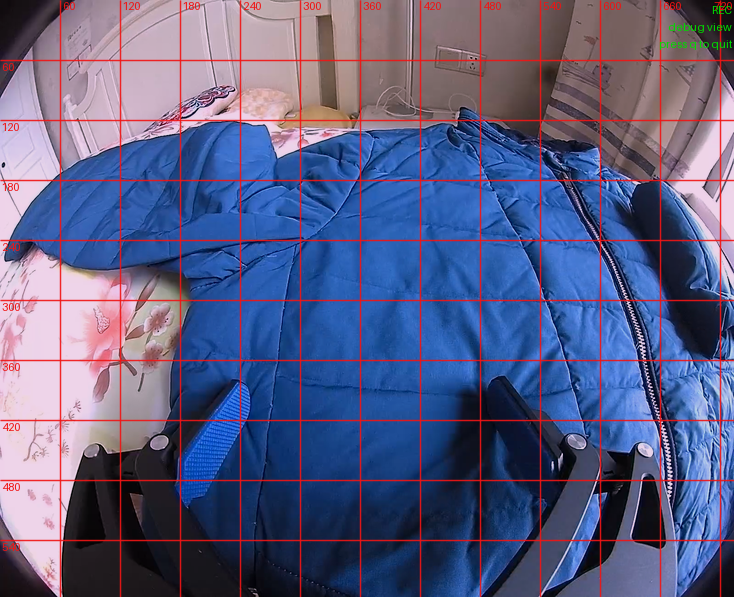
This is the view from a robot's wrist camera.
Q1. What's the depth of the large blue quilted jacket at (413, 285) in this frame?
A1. 14.0 cm.

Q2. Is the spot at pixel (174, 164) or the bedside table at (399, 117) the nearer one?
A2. The spot at pixel (174, 164).

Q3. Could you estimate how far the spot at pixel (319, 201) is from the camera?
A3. 17.6 cm.

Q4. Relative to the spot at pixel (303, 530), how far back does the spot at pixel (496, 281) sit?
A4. 6.7 cm.

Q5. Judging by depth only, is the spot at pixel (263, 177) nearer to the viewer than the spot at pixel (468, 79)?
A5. Yes.

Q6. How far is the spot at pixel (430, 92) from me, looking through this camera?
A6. 75.9 cm.

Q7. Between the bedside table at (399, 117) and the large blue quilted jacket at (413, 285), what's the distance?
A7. 80.1 cm.

